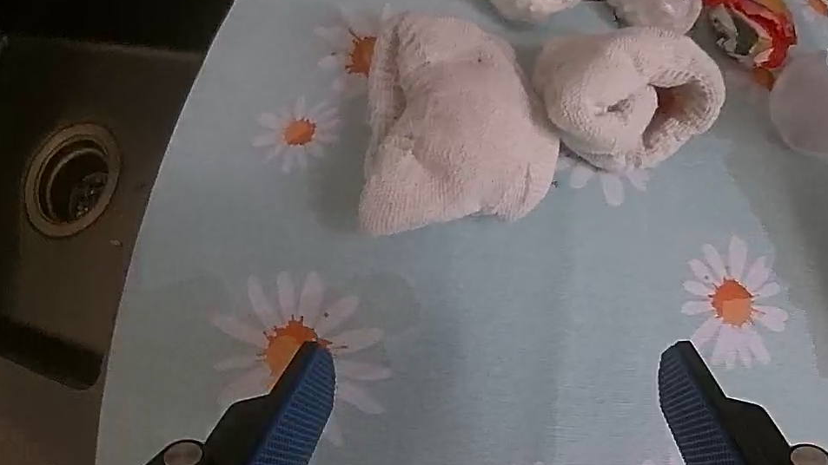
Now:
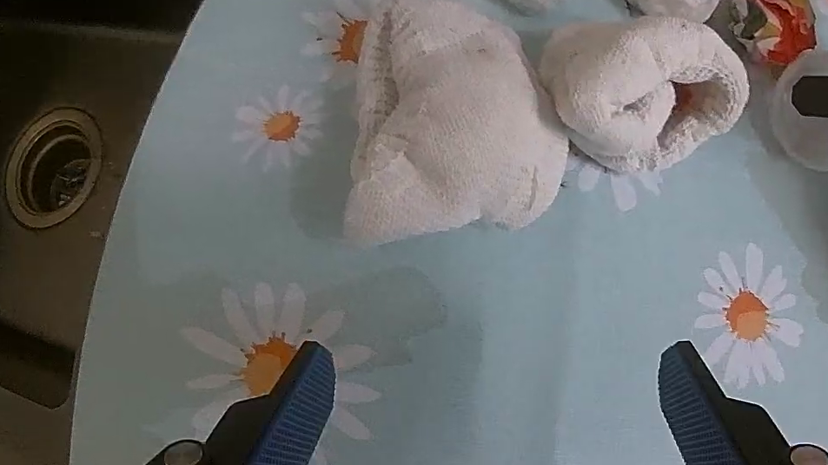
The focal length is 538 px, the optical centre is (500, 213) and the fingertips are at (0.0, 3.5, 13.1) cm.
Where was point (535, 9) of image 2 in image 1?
[529, 24]
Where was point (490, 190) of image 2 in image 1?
[489, 184]
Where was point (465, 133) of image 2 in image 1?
[466, 134]
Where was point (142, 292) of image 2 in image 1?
[172, 283]
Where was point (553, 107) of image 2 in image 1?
[544, 110]
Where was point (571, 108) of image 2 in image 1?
[559, 110]
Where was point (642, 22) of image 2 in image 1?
[625, 32]
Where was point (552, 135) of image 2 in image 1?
[544, 136]
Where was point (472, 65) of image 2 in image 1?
[472, 73]
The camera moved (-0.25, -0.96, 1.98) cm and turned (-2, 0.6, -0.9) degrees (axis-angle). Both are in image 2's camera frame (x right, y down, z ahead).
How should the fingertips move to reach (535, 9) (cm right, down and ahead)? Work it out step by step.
Same point in image 1: (529, 24)
Lens distortion: small
With the camera's turn undone = (529, 24) rotated by (2, -0.6, 0.9) degrees = (527, 3)
Disparity in x = 527 - 535 = -8 px, too small to triangulate
Depth ~ 22.5 cm
Right of the camera ~ 1.6 cm
Down from the camera ~ -9.0 cm
Offset = (right, down, depth) - fingertips = (1.6, -9.0, 22.5) - (0.0, 3.5, 13.1) = (1.6, -12.5, 9.4) cm
Between the fingers? no
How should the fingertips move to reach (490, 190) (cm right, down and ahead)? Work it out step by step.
Same point in image 1: (489, 184)
Lens distortion: small
With the camera's turn undone = (489, 184) rotated by (2, -0.6, 0.9) degrees = (484, 165)
Disparity in y = 165 - 190 = -25 px
Pixels from centre = 165 - 213 = -48 px
Depth = (focal length * move down - pixels from centre * move ahead) / disparity = (538 * (-0.96) - (-48) * 1.98) / (-25) = (-516.48 - (-95.04)) / (-25) = -421.44 / (-25) = 16.9 cm
Right of the camera = (x - centre x) * depth / focal length = (490 - 500) * 16.9 / 538 = -0.3 cm
Down from the camera = (y - centre y) * depth / focal length = (190 - 213) * 16.9 / 538 = -0.7 cm
Offset = (right, down, depth) - fingertips = (-0.3, -0.7, 16.9) - (0.0, 3.5, 13.1) = (-0.3, -4.2, 3.8) cm
Between the fingers? no
